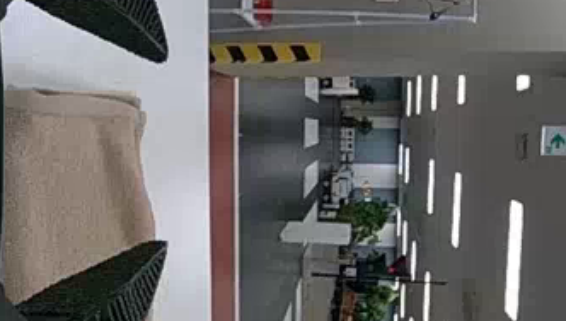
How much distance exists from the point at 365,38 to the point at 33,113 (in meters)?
1.95

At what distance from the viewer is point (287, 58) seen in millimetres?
2121

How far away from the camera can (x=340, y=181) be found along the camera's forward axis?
10.19m

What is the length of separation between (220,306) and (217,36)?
2009 mm

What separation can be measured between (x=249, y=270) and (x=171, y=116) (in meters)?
3.35

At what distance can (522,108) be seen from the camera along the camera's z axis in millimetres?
3617

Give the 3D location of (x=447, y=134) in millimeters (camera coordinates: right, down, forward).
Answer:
(3183, -510, 6891)

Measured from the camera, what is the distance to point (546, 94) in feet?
10.21

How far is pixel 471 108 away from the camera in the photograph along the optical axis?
543.7 cm

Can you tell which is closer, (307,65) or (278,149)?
(307,65)

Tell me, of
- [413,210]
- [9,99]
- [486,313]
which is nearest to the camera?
[9,99]

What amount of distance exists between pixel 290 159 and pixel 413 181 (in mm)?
5428

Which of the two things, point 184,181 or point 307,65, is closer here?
point 184,181

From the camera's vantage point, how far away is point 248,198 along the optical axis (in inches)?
139.17

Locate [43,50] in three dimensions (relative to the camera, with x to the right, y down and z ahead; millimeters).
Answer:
(-185, -85, 297)

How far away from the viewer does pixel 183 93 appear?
51.3cm

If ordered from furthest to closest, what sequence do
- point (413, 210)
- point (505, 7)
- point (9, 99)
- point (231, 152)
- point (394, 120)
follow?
point (394, 120), point (413, 210), point (231, 152), point (505, 7), point (9, 99)

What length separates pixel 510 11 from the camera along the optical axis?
1.80 m

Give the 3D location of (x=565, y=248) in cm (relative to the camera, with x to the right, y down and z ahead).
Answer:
(227.5, 71.2, 280.1)

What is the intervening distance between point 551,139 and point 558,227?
817 mm

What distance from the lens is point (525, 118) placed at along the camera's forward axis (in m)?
3.53

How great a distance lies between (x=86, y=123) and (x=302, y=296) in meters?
6.72

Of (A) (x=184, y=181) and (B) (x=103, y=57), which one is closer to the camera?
(B) (x=103, y=57)
